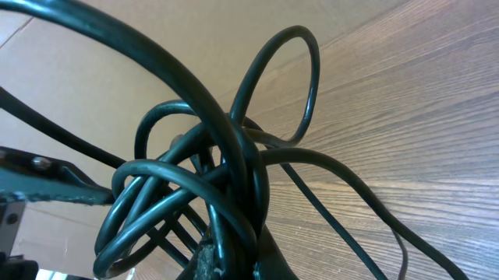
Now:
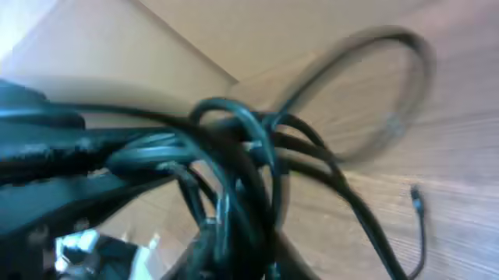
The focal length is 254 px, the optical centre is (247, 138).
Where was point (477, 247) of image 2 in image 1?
[431, 240]
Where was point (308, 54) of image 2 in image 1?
[271, 70]
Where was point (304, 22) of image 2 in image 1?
[263, 42]
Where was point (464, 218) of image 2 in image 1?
[418, 214]
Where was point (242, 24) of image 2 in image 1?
[204, 46]
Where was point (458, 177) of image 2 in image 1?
[410, 176]
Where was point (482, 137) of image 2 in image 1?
[425, 137]
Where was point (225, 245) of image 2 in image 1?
on the gripper
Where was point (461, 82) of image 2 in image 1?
[404, 89]
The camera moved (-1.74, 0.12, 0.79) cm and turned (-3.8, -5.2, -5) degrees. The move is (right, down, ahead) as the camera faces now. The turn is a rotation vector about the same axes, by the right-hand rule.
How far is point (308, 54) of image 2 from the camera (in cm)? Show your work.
Same point in image 1: (271, 70)
Lens distortion: small
Without the rotation = (271, 70) rotated by (3.8, 5.2, 5) degrees = (302, 54)
Shift in x = 302 - 308 = -6 px, too small to triangulate
Depth ~ 75.8 cm
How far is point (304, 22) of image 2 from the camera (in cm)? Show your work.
Same point in image 1: (263, 42)
Lens distortion: small
Without the rotation = (263, 42) rotated by (3.8, 5.2, 5) degrees = (297, 24)
Shift in x = 297 - 304 = -7 px, too small to triangulate
Depth ~ 67.1 cm
